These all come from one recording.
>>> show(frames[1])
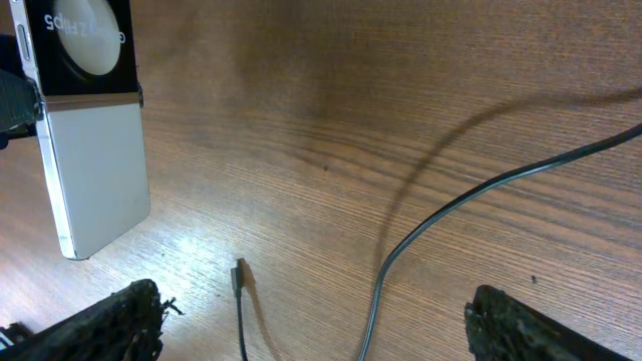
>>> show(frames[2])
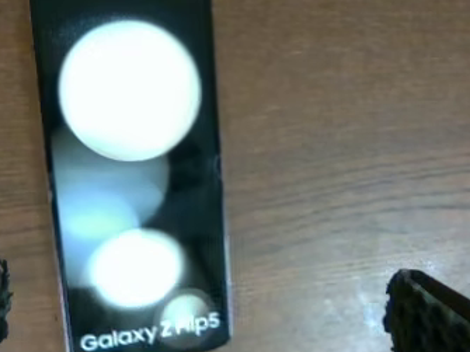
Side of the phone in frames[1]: left.
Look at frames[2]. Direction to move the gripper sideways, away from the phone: right.
